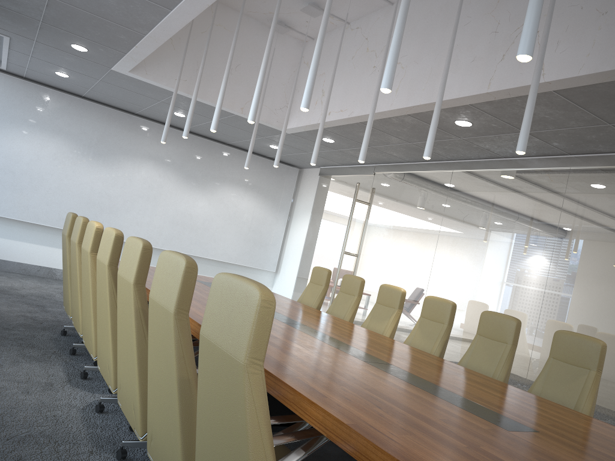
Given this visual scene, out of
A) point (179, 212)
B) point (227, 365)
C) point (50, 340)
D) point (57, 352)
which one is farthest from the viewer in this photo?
point (179, 212)

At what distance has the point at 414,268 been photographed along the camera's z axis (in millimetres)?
8695

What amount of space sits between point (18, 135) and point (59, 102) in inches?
37.2

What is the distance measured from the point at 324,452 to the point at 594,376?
223 cm

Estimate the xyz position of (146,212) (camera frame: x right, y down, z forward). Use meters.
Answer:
(-3.27, -0.36, 10.79)

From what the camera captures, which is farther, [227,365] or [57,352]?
[57,352]

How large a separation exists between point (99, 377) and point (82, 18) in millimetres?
3833

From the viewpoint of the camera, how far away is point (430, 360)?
4518mm

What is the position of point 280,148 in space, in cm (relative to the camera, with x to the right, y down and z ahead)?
(-37, -114, 739)

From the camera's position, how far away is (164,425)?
2.57 m

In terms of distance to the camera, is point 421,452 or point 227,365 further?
point 421,452

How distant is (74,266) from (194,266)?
341 cm

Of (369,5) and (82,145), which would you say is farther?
(82,145)

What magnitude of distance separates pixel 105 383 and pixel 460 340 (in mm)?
4893

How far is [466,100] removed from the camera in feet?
18.4

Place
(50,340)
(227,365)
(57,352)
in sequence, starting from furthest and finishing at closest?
(50,340)
(57,352)
(227,365)

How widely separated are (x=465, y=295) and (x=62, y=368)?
17.5 ft

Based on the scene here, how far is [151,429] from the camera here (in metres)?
2.80

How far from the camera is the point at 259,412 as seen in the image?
173cm

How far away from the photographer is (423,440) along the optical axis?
7.21 ft

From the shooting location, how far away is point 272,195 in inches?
481

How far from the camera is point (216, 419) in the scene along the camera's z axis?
1.94 m

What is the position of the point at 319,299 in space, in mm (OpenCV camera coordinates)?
(166, 985, 7559)
